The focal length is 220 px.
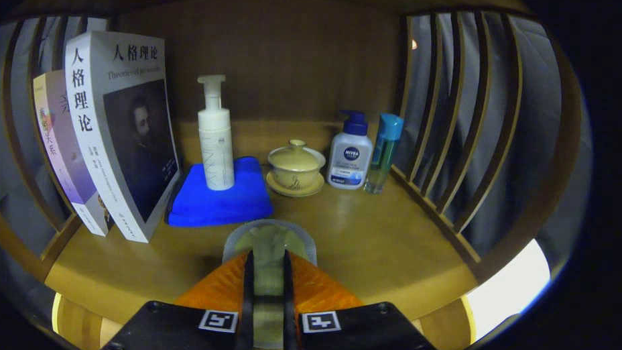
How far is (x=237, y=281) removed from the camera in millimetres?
98

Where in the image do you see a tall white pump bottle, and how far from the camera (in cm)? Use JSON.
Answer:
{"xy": [215, 141], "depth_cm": 24.9}

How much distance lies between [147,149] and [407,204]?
0.38 m

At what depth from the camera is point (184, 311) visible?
58 millimetres

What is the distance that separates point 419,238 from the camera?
26.1 cm

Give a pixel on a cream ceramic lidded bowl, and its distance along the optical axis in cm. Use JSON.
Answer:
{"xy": [296, 165], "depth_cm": 28.4}

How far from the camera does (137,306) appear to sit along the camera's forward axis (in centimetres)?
11.8

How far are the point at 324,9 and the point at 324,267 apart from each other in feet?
1.37

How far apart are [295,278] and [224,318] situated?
53 millimetres

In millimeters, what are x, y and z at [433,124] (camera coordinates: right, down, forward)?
(195, -86, 296)

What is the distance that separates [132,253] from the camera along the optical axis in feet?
0.56

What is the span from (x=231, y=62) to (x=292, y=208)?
26.9cm

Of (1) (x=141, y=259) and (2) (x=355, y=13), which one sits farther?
(2) (x=355, y=13)

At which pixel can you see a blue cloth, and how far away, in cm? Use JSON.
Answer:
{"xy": [223, 202], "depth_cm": 25.2}

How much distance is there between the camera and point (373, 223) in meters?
0.28

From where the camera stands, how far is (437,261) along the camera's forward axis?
221 millimetres

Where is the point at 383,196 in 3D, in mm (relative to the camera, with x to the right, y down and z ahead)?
(119, 40, 345)

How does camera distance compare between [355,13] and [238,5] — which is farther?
[355,13]

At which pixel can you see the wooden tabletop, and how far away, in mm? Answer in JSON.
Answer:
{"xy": [377, 239], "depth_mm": 259}

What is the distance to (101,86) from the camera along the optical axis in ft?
0.33

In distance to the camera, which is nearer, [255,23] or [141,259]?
[141,259]
